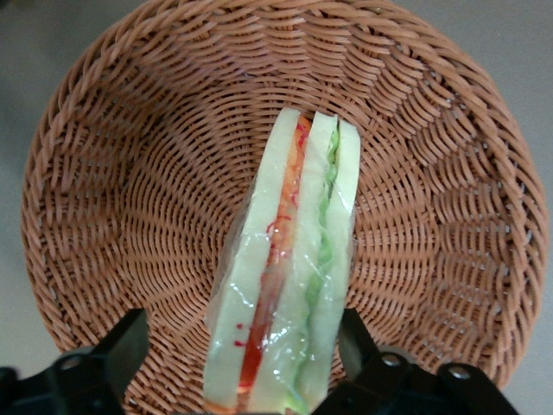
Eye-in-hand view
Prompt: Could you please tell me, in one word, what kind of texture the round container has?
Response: Woven

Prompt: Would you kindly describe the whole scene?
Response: A wrapped sandwich with white bread and red and green fillings lies in a round, brown wicker basket. The basket rests on a plain grey surface, and the two dark jaws of a gripper reach in from the bottom edge.

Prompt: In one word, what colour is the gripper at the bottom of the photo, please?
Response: Black

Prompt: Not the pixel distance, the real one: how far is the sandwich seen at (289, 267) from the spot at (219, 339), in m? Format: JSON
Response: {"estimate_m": 0.039}

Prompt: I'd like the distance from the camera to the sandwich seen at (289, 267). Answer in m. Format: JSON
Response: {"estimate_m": 0.139}

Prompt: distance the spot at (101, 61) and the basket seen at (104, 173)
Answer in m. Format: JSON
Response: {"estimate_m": 0.076}

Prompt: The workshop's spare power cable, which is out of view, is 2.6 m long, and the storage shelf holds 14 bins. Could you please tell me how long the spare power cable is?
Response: The spare power cable is 2.6 m long.

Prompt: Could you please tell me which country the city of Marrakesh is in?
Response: Morocco

